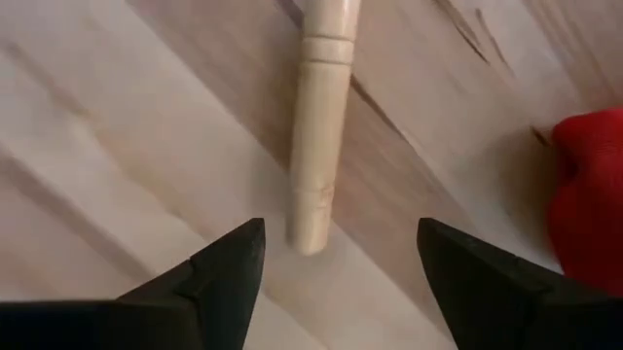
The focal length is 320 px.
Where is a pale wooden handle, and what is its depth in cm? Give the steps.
Pixel: (321, 136)
Opposite edges: (294, 122), (342, 129)
Size in pixels = sqrt((342 - 294)^2 + (129 - 122)^2) = 49 px
Actual size ≈ 1.8 cm
Depth = focal length * actual size / size in pixels = 320 * 1.8 / 49 = 11.8 cm
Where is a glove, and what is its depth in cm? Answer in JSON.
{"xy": [589, 198], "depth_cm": 9.6}
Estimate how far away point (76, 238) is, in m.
0.156
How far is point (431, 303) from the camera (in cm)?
15.4
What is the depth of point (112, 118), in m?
0.130
